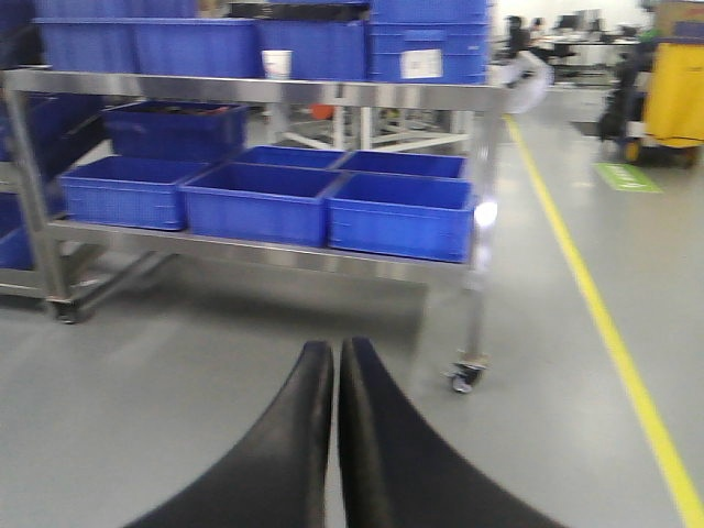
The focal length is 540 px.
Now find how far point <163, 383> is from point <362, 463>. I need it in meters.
1.56 m
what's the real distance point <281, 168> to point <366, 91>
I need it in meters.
0.39 m
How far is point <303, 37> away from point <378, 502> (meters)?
1.61 m
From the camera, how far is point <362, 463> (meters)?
0.07 m
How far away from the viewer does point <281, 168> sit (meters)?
1.67 m
